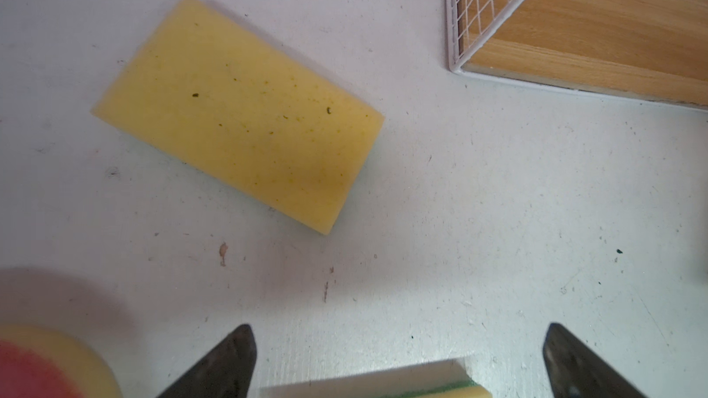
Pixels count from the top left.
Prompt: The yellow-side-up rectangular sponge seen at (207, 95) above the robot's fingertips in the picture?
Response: Yes

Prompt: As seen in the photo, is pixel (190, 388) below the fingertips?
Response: Yes

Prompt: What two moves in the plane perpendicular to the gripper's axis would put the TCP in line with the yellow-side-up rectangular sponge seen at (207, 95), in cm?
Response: Left by 9.2 centimeters / up by 5.7 centimeters

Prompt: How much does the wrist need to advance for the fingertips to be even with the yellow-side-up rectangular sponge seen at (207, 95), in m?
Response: 0.080 meters

